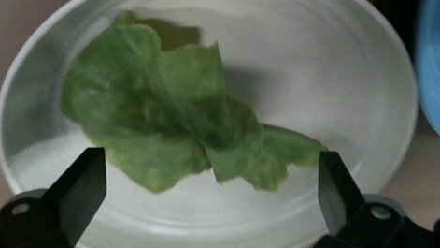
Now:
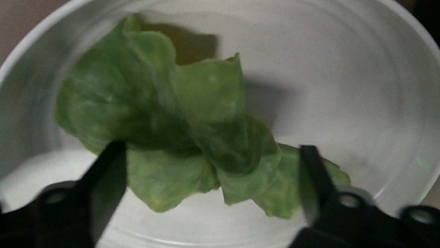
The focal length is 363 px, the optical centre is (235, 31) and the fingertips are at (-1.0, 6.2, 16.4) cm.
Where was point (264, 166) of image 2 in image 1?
[250, 145]
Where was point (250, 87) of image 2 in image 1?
[235, 73]
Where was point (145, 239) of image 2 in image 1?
[146, 219]
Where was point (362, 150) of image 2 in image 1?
[340, 128]
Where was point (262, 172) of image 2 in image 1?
[249, 151]
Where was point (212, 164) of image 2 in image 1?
[201, 144]
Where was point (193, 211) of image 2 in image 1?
[188, 192]
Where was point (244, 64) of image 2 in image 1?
[225, 51]
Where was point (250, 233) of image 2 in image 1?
[244, 212]
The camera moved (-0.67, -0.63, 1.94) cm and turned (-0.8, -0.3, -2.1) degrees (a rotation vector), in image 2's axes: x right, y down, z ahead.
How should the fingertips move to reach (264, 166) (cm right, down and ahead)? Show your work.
Match in image 1: (250, 145)
Lens distortion: small
Without the rotation = (250, 145) rotated by (0.8, 0.3, 2.1) degrees = (248, 140)
Disparity in y = 140 - 166 = -26 px
Pixels from centre = 140 - 31 = 109 px
Depth = (focal length · move down - pixels from centre · move ahead) / disparity = (363 · (-0.63) - 109 · 1.94) / (-26) = (-228.69 - 211.46) / (-26) = -440.15 / (-26) = 16.9 cm
Right of the camera = (x - centre x) · depth / focal length = (264 - 235) · 16.9 / 363 = 1.4 cm
Down from the camera = (y - centre y) · depth / focal length = (166 - 31) · 16.9 / 363 = 6.3 cm
From the fingertips = (right, down, depth) - fingertips = (1.4, 6.3, 16.9) - (-1.0, 6.2, 16.4) = (2.4, 0.1, 0.5) cm
Between the fingers? maybe
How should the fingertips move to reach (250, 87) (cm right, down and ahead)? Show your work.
Match in image 1: (235, 73)
Lens distortion: small
Without the rotation = (235, 73) rotated by (0.8, 0.3, 2.1) degrees = (235, 68)
Disparity in y = 68 - 87 = -19 px
Pixels from centre = 68 - 31 = 37 px
Depth = (focal length · move down - pixels from centre · move ahead) / disparity = (363 · (-0.63) - 37 · 1.94) / (-19) = (-228.69 - 71.78) / (-19) = -300.47 / (-19) = 15.8 cm
Right of the camera = (x - centre x) · depth / focal length = (250 - 235) · 15.8 / 363 = 0.7 cm
Down from the camera = (y - centre y) · depth / focal length = (87 - 31) · 15.8 / 363 = 2.4 cm
From the fingertips = (right, down, depth) - fingertips = (0.7, 2.4, 15.8) - (-1.0, 6.2, 16.4) = (1.7, -3.8, -0.6) cm
Between the fingers? no
